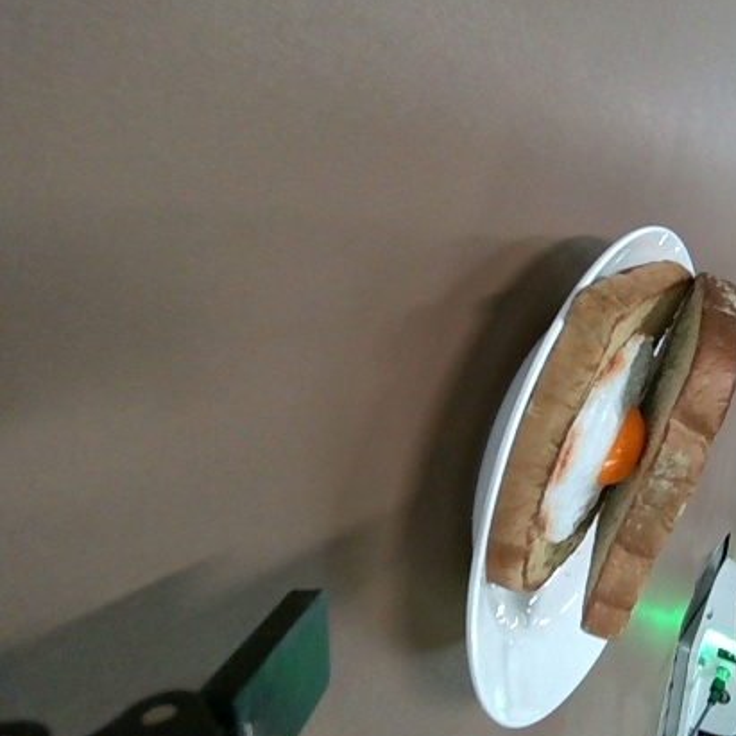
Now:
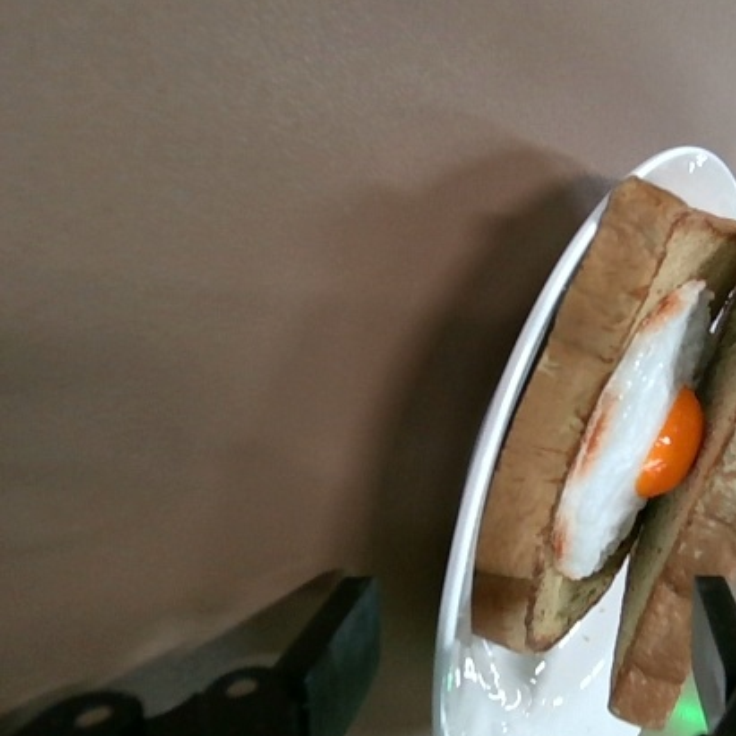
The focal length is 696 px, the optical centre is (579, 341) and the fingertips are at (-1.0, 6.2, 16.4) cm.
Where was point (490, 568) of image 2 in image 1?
[497, 540]
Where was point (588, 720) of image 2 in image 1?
[567, 634]
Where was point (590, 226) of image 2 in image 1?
[559, 322]
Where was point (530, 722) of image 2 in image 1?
[527, 636]
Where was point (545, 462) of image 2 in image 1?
[532, 473]
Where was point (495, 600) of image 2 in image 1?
[501, 561]
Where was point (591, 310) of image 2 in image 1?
[561, 377]
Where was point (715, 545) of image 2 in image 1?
[650, 521]
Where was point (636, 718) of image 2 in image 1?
[600, 633]
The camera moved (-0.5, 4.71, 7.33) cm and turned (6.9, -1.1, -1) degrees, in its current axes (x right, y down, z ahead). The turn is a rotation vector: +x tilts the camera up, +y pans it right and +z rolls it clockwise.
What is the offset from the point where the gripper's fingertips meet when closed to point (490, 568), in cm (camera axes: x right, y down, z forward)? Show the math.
In image 1: (497, 540)
Lens distortion: small
Without the rotation = (497, 540) rotated by (-6.9, 1.1, 1) degrees = (503, 632)
Disparity in y = 632 - 568 = 64 px
Pixels from centre = 632 - 341 = 291 px
Depth = (focal length * move down - pixels from centre * move ahead) / disparity = (696 * 4.71 - 291 * 7.33) / 64 = (3278.16 - 2133.03) / 64 = 1145.13 / 64 = 17.9 cm
Right of the camera = (x - centre x) * depth / focal length = (490 - 579) * 17.9 / 696 = -2.3 cm
Down from the camera = (y - centre y) * depth / focal length = (568 - 341) * 17.9 / 696 = 5.8 cm
Offset = (right, down, depth) - fingertips = (-2.3, 5.8, 17.9) - (-1.0, 6.2, 16.4) = (-1.3, -0.4, 1.5) cm
Between the fingers? no
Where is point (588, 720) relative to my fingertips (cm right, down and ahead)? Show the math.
In image 1: (567, 634)
Lens distortion: small, but the point shifts too little to triangulate reliably
Depth by eye ≈ 24.5 cm
Right of the camera ≈ 0.3 cm
Down from the camera ≈ 13.5 cm
Offset = (right, down, depth) - fingertips = (0.3, 13.5, 24.5) - (-1.0, 6.2, 16.4) = (1.3, 7.3, 8.1) cm
Between the fingers? no
